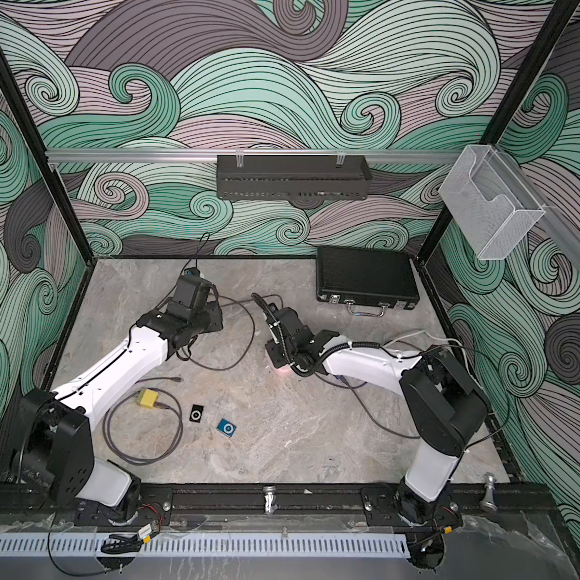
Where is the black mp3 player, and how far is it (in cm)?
(196, 411), 87.5 cm
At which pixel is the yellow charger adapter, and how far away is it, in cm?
(149, 397), 89.1 cm
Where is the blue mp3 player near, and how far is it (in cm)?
(227, 427), 85.2 cm
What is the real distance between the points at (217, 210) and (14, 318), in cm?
64.6
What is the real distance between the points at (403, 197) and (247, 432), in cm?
84.3
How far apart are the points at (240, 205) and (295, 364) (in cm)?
59.1
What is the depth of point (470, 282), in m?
1.038
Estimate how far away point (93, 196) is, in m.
1.099
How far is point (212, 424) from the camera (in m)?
0.864
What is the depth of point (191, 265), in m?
1.221
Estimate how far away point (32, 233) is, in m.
0.957
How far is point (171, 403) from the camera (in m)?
0.902
